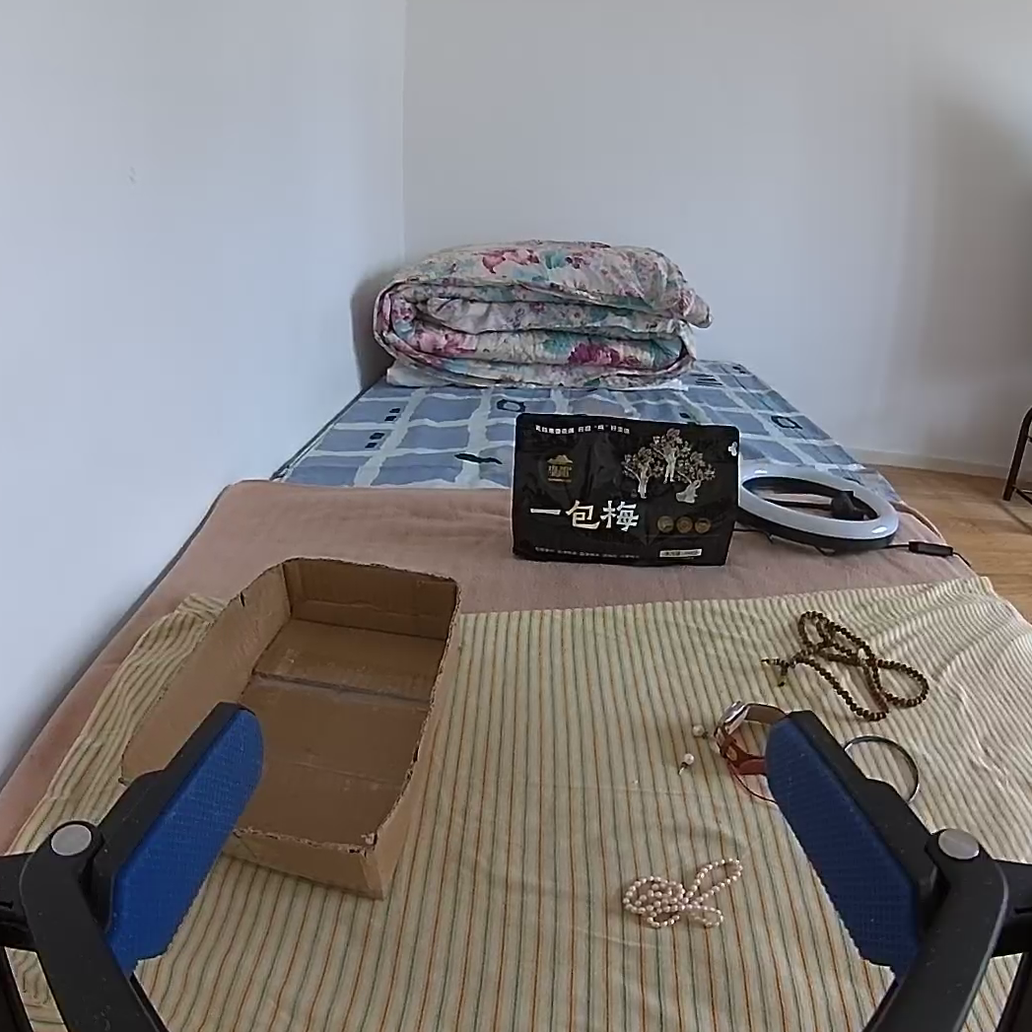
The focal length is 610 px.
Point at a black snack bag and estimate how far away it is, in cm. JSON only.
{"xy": [602, 489], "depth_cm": 61.4}
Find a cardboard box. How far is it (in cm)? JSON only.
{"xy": [334, 653], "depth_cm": 47.8}
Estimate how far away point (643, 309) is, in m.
1.23
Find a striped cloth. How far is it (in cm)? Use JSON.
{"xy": [339, 1018], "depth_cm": 22.9}
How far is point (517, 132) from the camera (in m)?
1.45
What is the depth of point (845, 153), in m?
1.38
